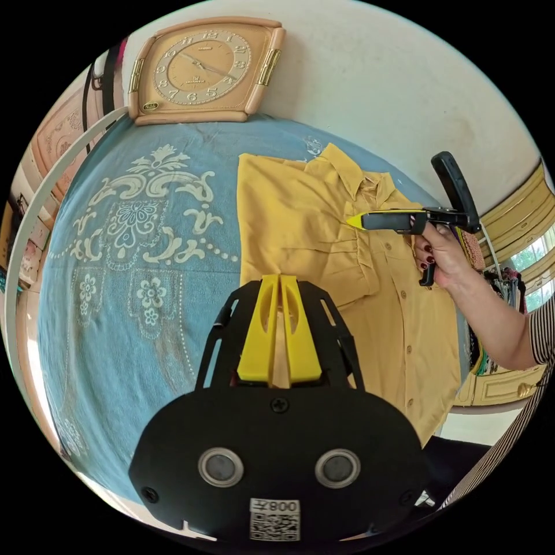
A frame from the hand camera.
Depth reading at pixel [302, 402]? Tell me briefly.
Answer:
Along the camera's viewing axis, pixel [302, 402] is 0.047 meters out.
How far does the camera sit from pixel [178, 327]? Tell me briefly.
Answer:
Pixel [178, 327] sits 0.142 meters from the camera.
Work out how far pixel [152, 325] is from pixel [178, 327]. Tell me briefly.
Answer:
The 3D distance between pixel [152, 325] and pixel [178, 327] comes to 0.030 meters.
